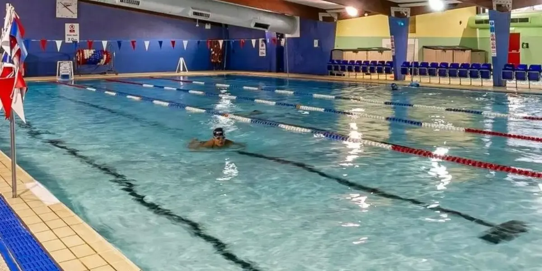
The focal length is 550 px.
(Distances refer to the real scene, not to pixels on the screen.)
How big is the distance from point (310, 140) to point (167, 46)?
1817 cm

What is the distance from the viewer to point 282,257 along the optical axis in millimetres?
3520

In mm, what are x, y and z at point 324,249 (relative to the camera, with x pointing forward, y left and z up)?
(3645, -353, -762)

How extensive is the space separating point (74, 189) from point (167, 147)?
219 cm

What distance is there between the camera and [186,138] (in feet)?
26.0

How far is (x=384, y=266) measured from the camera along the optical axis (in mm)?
3367

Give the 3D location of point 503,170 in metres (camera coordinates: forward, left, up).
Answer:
(5.77, -2.45, -0.37)

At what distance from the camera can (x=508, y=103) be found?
469 inches

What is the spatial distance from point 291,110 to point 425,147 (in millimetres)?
4441

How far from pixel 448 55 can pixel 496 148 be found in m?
15.3

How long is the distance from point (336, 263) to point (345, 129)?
5268mm

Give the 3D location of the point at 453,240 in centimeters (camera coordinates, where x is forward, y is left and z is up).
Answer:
(379, -126, -73)

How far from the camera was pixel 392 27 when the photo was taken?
722 inches

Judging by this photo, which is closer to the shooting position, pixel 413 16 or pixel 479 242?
pixel 479 242

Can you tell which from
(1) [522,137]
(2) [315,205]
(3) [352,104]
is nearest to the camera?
(2) [315,205]

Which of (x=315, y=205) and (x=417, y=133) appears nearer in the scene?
(x=315, y=205)

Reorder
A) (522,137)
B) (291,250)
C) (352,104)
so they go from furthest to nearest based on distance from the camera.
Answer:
1. (352,104)
2. (522,137)
3. (291,250)

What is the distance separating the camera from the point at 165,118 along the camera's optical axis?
10000 millimetres

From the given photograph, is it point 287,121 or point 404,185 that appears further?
point 287,121

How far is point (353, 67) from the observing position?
64.0 ft

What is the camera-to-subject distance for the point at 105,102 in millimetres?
12711

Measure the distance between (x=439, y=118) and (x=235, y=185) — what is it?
222 inches

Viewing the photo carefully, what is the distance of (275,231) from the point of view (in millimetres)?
4031
